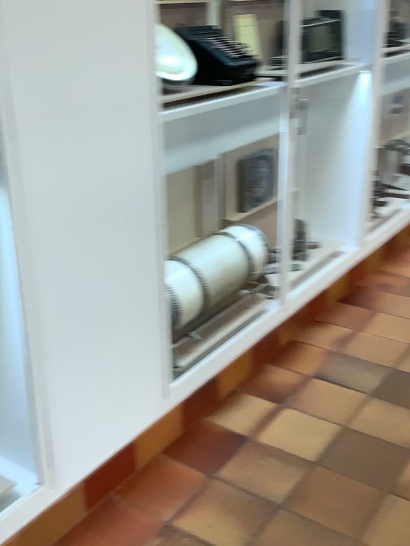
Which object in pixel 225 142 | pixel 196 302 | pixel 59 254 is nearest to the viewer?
pixel 59 254

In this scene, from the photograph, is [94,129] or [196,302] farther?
[196,302]

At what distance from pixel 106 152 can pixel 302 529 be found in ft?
4.08

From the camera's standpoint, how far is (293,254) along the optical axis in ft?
11.9

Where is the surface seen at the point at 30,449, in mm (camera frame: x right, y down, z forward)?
(-507, 513, 1993)

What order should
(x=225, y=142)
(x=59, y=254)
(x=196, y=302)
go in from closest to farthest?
(x=59, y=254)
(x=196, y=302)
(x=225, y=142)

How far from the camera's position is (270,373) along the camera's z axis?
2.85 m

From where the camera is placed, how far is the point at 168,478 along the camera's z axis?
7.40 ft

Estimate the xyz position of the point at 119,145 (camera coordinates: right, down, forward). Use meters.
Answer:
(-0.25, -0.37, 1.98)

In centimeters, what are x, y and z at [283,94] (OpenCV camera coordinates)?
(37, -84, 319)

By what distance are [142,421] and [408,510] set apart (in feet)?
2.91

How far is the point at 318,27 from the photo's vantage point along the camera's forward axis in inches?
127

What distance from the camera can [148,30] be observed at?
1.89 meters

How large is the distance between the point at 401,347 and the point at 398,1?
5.46 ft

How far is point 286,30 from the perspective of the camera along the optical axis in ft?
10.1

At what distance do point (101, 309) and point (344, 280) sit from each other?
1990 millimetres

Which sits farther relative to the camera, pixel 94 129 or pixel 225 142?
pixel 225 142

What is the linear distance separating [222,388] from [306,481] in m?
0.61

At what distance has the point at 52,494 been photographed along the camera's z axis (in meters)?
2.03

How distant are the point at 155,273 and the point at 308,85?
66.2 inches

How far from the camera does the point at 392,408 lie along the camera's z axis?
8.54 feet

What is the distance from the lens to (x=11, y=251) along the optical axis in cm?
176
